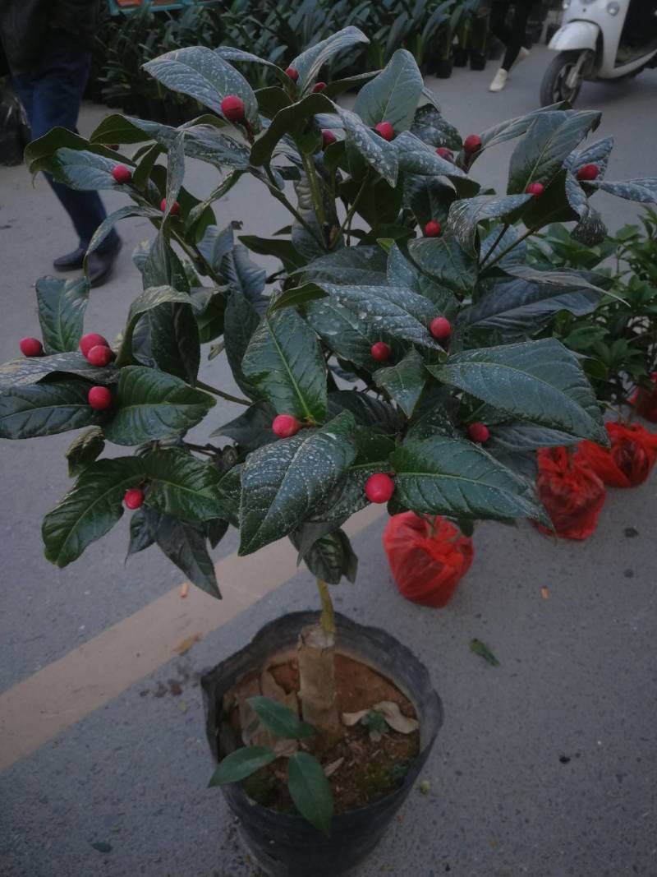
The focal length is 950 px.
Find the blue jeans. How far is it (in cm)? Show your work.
Location: (62, 112)
Endpoints: (48, 36), (87, 246)
Span in the image = √((87 − 48)² + (246 − 36)²) = 214 px
Actual span ≈ 62.0 cm
Depth = focal length × actual span / span in the image = 950 × 62.0 / 214 = 275.2 cm
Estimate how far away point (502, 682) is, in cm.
193.1
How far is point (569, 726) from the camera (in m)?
1.863
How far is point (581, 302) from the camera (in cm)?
115.2
